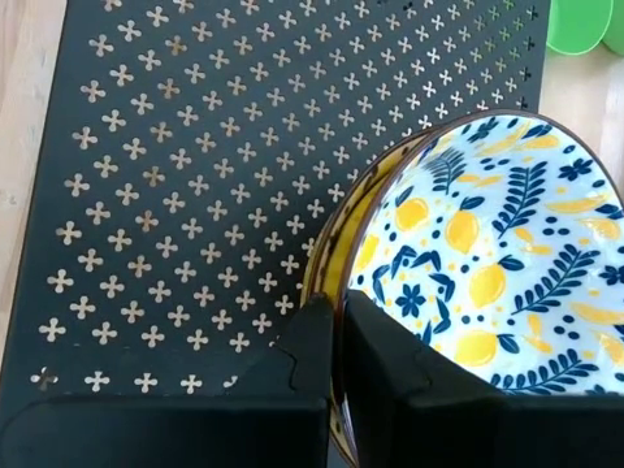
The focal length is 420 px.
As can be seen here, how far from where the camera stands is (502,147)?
0.445 feet

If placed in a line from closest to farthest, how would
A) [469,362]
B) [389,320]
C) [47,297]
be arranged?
1. [389,320]
2. [47,297]
3. [469,362]

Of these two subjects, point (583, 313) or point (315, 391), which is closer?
point (315, 391)

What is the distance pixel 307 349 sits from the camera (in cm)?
7.2

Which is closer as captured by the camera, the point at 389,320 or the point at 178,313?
the point at 389,320

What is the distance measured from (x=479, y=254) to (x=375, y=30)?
10.3 centimetres

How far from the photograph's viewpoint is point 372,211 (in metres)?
0.10

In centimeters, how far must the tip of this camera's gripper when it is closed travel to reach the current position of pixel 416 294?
4.9

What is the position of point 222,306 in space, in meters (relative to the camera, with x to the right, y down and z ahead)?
(-0.033, 0.027, 0.155)

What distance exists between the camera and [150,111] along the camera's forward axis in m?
0.14

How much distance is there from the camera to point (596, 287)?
149mm

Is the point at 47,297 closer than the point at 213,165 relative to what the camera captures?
Yes

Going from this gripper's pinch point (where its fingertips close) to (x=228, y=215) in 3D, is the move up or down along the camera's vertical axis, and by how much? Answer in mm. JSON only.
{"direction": "up", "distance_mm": 27}

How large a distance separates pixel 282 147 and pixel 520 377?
120 mm

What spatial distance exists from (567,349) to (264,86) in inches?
5.65

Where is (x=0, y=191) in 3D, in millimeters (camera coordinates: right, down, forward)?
(-171, -23, 220)

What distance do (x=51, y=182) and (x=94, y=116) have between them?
26mm

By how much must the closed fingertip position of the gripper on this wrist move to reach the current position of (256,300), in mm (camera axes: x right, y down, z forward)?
(-26, 6, 51)

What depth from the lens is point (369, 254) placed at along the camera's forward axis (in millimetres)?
132

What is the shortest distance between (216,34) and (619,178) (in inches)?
18.97

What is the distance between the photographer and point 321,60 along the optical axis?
0.560ft

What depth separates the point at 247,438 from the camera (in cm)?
3.4

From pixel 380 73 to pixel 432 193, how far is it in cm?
6.9

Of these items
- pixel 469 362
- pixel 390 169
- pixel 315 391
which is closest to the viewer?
pixel 315 391

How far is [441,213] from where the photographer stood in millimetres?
148

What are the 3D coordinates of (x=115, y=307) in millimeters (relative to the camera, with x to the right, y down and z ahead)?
(-67, 25, 139)

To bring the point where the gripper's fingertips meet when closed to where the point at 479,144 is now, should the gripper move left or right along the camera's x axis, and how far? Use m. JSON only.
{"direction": "right", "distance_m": 0.046}
